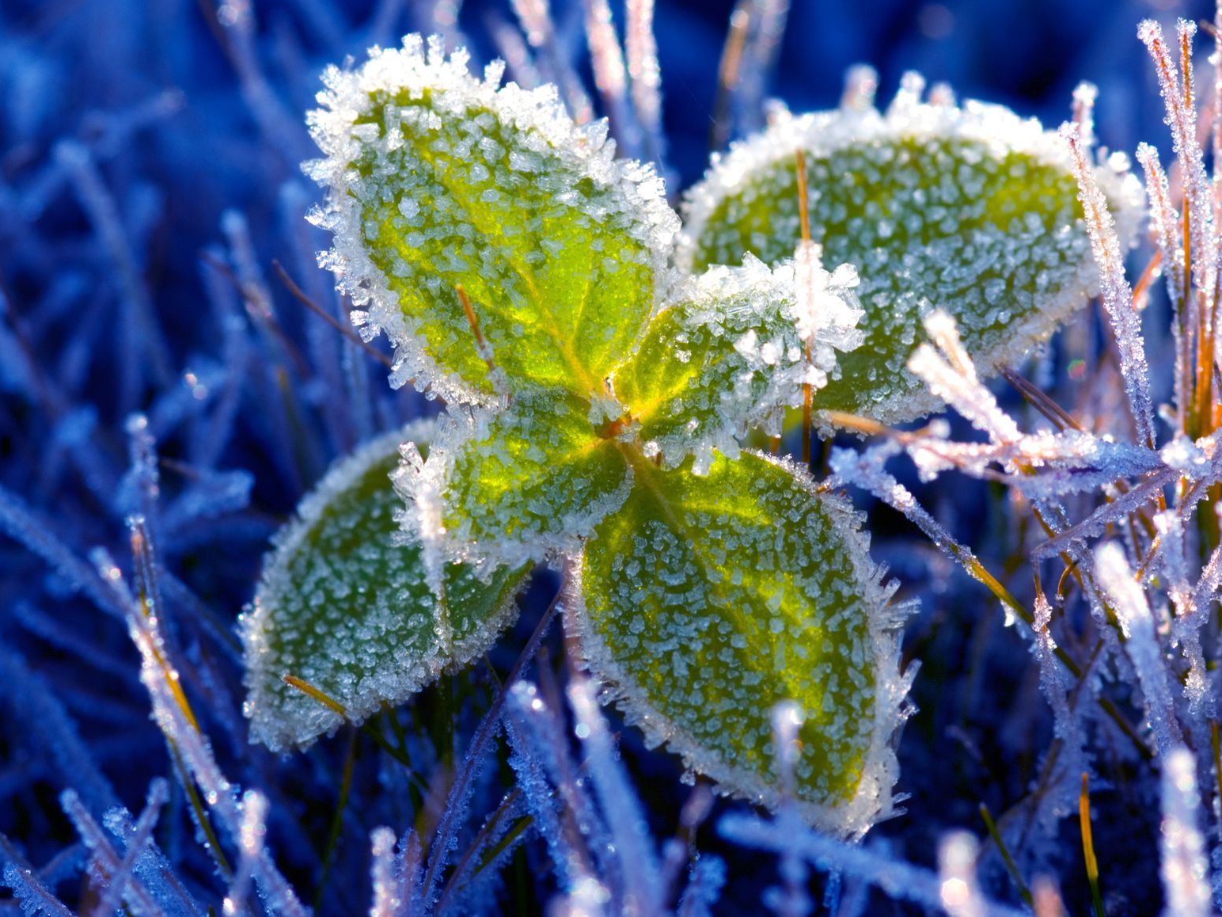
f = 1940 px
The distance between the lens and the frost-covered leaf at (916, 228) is 0.102 m.
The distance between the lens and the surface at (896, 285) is 0.100 m.
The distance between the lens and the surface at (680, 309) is 0.094 m.
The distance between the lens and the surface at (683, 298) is 0.095 m.
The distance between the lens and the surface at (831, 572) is 0.093 m.
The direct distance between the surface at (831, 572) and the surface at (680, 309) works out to 0.015 m.
